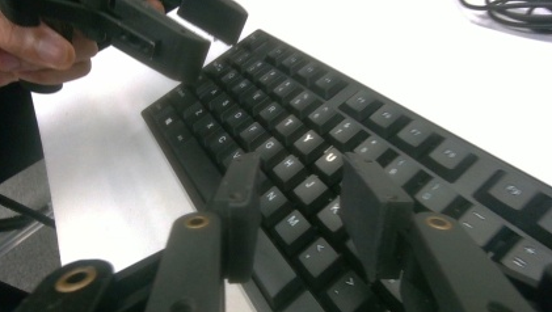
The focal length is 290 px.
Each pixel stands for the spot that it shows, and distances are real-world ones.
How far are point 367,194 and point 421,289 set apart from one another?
2.6cm

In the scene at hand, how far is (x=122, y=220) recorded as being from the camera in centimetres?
19.3

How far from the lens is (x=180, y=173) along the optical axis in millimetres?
185

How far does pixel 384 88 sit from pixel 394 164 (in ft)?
0.270

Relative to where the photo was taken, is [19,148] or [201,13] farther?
[19,148]

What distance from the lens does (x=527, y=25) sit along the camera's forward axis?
19.2cm

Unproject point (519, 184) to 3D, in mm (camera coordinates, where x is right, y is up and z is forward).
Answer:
(103, -12, 119)

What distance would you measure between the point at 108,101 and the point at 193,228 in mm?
275

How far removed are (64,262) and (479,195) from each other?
9.47 inches

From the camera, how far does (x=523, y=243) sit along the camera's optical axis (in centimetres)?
10.7

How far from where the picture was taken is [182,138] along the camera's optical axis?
0.650 feet

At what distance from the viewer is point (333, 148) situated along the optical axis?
156 mm

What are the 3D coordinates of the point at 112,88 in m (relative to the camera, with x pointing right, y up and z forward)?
(-0.172, 0.071, 0.298)

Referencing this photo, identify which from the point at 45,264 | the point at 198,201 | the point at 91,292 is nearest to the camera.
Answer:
the point at 91,292

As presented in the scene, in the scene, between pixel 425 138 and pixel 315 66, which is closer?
pixel 425 138

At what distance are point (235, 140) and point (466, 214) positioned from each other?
5.21 inches

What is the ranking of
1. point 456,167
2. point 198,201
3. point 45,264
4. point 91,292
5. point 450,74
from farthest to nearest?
point 45,264 > point 450,74 > point 198,201 > point 456,167 > point 91,292

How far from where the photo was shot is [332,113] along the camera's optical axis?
17.0 centimetres

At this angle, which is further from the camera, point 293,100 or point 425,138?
point 293,100

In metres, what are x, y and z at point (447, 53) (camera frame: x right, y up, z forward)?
(0.124, 0.075, 0.205)

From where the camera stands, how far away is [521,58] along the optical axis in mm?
185

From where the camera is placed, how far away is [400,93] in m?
0.195

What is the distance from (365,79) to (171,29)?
14.7cm
